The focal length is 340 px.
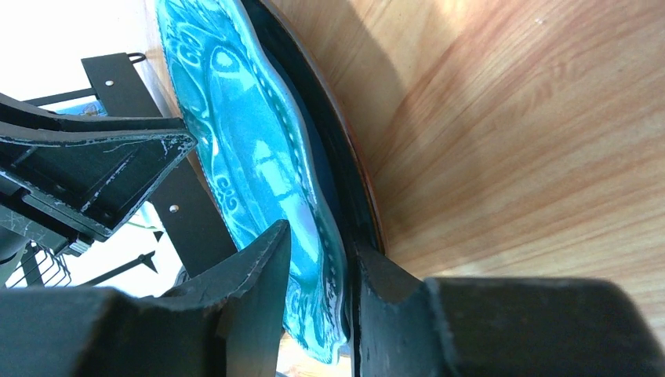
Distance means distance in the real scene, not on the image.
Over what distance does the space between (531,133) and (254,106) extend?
0.127 metres

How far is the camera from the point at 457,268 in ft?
0.417

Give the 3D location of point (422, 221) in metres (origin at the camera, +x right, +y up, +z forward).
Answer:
(0.037, -0.014, 0.133)

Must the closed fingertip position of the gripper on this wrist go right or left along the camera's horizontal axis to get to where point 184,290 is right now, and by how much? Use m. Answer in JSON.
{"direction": "left", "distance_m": 0.025}

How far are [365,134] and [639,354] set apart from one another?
117mm

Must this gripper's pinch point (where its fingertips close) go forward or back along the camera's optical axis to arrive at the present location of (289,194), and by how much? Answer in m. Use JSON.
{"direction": "forward", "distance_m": 0.028}

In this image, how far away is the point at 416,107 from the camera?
0.114 metres

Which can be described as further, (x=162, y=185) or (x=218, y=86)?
(x=162, y=185)

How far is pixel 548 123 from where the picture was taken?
0.083 meters

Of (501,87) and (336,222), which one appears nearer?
(501,87)

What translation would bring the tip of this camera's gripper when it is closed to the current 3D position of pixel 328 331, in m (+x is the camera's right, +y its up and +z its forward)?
(0.006, -0.046, 0.001)

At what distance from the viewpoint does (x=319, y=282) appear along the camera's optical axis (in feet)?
0.502

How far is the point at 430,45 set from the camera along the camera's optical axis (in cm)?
10.0

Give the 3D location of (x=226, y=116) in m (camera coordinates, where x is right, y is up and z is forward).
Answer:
(-0.062, 0.042, 0.201)

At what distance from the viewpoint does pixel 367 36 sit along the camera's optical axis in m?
0.119

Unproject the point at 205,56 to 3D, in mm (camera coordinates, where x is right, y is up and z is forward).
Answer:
(-68, 72, 186)

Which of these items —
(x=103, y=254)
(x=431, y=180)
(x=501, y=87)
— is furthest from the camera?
(x=103, y=254)

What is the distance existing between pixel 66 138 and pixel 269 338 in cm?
16.8

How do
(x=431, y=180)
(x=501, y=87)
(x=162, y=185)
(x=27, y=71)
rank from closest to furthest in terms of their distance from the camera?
1. (x=501, y=87)
2. (x=431, y=180)
3. (x=162, y=185)
4. (x=27, y=71)

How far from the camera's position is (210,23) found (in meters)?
0.160

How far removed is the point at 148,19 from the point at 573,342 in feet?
1.397

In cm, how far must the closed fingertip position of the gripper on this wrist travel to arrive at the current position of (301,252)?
3.2

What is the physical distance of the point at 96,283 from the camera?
517mm

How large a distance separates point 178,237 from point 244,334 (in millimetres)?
261

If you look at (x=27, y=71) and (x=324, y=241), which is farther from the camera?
(x=27, y=71)

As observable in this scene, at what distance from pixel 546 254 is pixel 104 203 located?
9.17 inches

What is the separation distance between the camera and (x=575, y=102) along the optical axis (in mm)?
76
